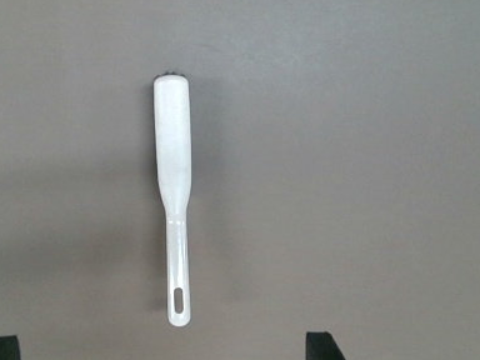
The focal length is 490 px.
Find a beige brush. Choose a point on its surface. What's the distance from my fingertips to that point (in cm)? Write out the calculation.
Where the fingertips would meet: at (163, 341), depth ~ 16.4 cm
Beige brush: at (171, 158), depth ~ 53.7 cm
Forward = object depth - fingertip depth = 53.7 - 16.4 = 37.3 cm
Right of the fingertips ~ -1.5 cm
Down from the fingertips ~ -6.8 cm
Straight-line distance = sqrt(forward**2 + right**2 + down**2) = sqrt(37.3**2 + (-1.5)**2 + (-6.8)**2) = 37.9 cm
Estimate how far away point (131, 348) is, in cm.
62.5
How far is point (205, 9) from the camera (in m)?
0.566
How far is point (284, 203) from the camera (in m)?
0.601
